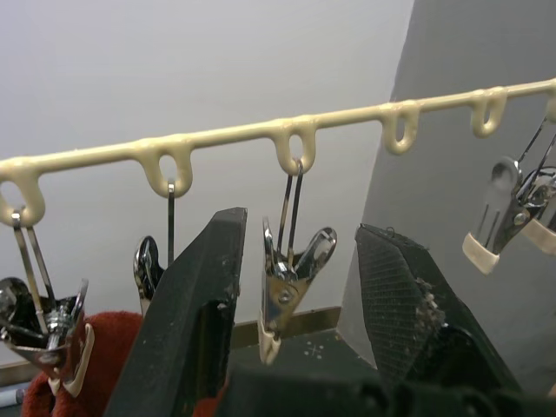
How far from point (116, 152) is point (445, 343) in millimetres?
126

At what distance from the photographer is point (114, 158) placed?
0.134m

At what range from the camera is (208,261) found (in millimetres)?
73

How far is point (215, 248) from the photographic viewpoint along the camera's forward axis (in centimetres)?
7.8

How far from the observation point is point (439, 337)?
0.207 ft

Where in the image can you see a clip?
(54, 343)

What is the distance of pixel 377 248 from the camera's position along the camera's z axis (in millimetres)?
92

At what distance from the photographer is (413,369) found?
67 millimetres

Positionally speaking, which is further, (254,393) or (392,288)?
(392,288)

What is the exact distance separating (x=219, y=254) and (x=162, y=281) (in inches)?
0.51

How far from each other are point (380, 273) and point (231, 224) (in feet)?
0.131

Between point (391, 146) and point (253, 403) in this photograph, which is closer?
point (253, 403)

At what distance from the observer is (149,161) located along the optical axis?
0.137 metres

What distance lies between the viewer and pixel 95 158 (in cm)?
12.5

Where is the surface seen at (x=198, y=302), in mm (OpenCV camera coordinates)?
(-15, 18, 63)

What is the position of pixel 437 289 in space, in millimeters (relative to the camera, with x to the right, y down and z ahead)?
(33, 17, 71)
